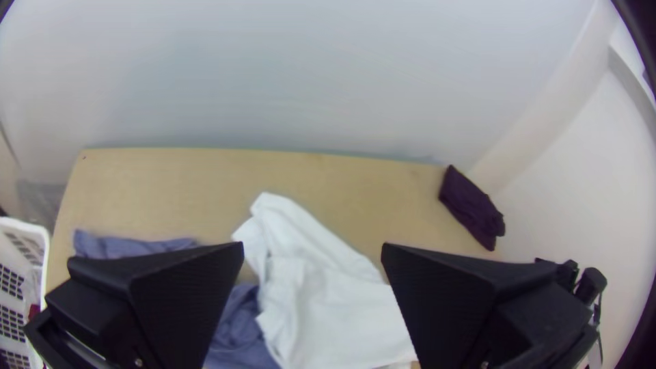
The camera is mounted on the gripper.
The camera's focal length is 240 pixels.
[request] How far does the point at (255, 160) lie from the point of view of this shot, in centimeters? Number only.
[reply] 49.8
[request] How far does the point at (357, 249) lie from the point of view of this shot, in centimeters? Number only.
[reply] 45.0
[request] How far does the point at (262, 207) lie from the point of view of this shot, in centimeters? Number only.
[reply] 40.2
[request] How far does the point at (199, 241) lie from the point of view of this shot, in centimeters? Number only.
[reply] 36.2
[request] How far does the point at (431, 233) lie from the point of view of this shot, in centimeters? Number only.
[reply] 53.8
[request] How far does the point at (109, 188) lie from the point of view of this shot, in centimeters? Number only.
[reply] 34.4
